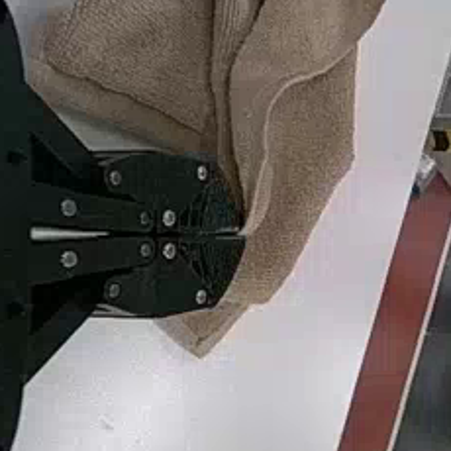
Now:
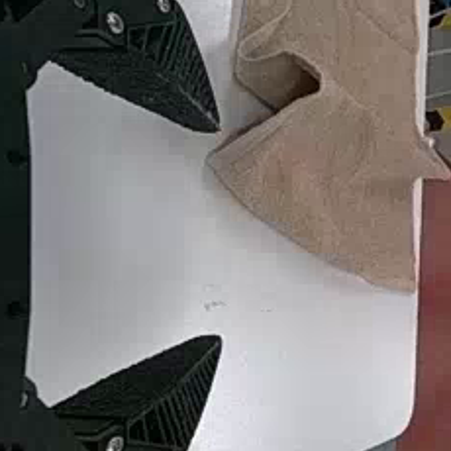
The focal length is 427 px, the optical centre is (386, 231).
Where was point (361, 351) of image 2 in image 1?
out of view
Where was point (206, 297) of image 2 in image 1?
out of view
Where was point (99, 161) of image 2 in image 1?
out of view
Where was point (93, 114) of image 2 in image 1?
out of view
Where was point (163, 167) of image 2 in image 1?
out of view
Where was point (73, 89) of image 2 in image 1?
out of view
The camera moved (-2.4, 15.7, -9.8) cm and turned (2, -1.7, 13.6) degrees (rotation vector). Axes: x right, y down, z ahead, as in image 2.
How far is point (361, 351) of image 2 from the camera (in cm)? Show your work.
Match in image 1: out of view, so can't triangulate
Depth ≈ 43.8 cm
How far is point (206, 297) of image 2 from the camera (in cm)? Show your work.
Match in image 1: out of view, so can't triangulate
Depth ≈ 28.2 cm
